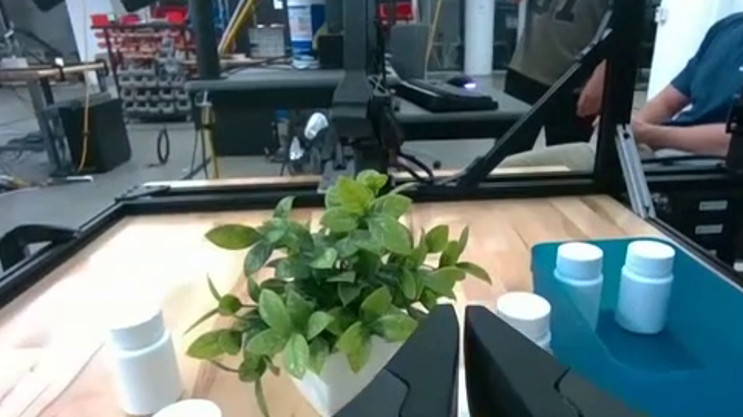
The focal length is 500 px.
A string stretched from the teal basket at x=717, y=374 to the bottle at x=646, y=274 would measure 5.7 inches.
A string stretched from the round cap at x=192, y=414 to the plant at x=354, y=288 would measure 3.9 inches.
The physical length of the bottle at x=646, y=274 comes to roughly 3.1 inches.
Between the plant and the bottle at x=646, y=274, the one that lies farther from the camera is the bottle.
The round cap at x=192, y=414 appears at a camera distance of 9.2 inches.
